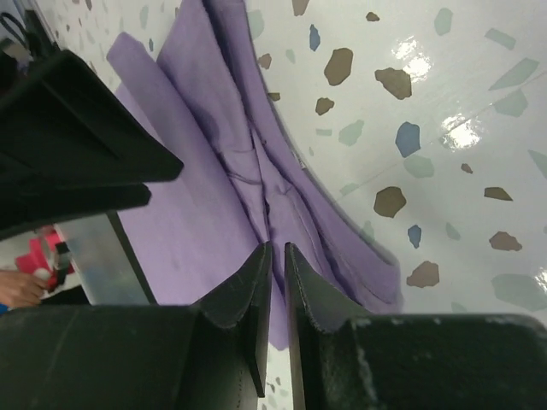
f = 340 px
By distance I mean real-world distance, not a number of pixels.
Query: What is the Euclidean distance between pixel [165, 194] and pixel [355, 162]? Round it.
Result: Somewhere around 7 in.
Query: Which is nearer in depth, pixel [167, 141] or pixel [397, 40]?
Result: Pixel [397, 40] is closest.
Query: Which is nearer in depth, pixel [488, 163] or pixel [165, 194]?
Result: Should be pixel [488, 163].
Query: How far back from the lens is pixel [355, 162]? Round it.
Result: About 7 in.
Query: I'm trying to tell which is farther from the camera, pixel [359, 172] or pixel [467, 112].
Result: Pixel [359, 172] is the more distant one.
